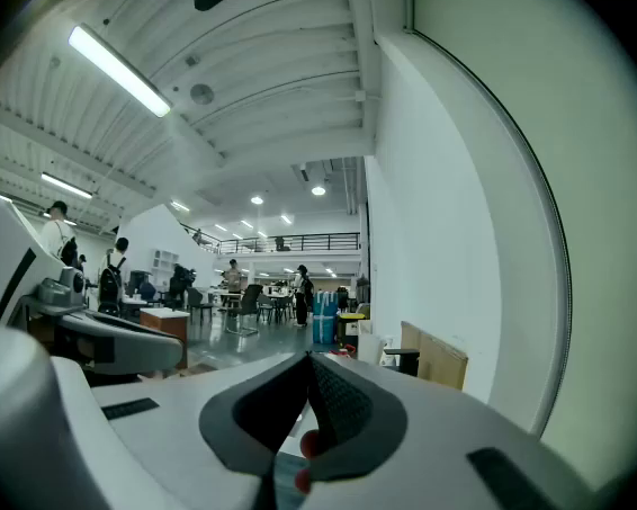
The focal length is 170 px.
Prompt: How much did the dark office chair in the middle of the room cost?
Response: I can't tell its price from a photo.

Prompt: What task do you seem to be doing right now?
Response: Possibly gripping or reaching for small red round objects.

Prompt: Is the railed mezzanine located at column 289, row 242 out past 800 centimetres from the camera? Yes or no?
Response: no

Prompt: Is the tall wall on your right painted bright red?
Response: No, it's white or pale.

